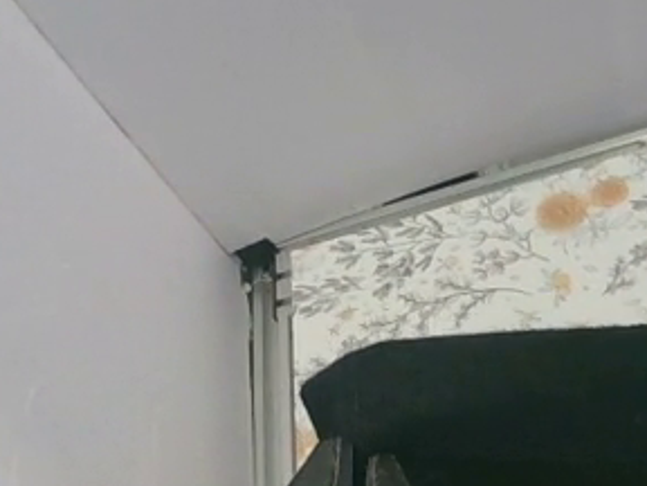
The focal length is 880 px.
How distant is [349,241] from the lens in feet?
2.558

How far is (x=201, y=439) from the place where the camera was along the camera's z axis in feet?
2.142

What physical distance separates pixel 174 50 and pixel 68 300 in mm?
209

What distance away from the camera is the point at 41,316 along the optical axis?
508mm

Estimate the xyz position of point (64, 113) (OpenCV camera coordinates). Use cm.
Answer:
(-17.3, -8.4, 61.1)

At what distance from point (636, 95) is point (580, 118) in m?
0.047

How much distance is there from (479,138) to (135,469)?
0.391m

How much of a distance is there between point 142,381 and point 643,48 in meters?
0.446

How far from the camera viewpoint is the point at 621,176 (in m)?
0.705

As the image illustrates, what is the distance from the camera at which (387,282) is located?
0.736 meters

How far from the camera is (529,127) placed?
0.740 meters

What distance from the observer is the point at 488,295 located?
0.688 meters

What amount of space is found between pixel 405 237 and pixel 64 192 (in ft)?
0.975

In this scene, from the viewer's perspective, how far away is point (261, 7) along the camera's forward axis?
63.2cm

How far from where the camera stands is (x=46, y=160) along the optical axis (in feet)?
1.860

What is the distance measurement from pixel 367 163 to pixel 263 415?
22.9 centimetres

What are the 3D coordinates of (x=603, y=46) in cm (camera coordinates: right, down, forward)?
(21.2, -14.7, 67.7)

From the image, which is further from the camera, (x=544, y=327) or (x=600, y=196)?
(x=600, y=196)

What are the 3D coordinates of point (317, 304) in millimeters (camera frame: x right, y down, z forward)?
(-4, 54, 752)
